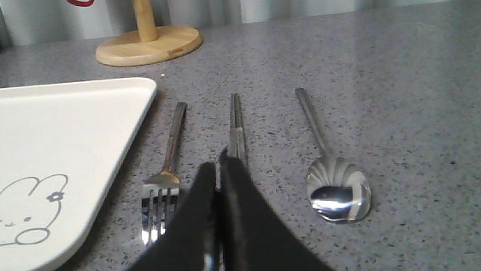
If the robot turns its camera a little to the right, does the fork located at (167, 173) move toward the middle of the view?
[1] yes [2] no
2
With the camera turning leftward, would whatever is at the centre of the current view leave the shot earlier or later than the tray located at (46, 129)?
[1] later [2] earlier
2
